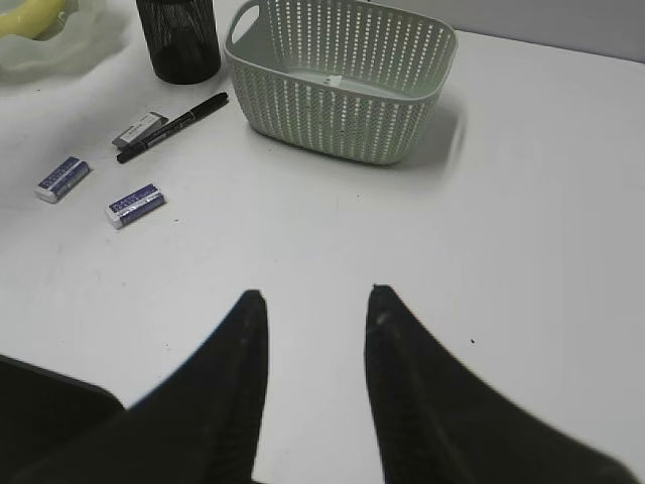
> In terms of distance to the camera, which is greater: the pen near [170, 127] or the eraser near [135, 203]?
The pen
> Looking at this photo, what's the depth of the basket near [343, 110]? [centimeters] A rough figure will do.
~43 cm
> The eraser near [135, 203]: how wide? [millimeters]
~21 mm
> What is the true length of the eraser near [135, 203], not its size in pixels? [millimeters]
~47 mm
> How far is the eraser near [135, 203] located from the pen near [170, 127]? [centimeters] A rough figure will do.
~11 cm
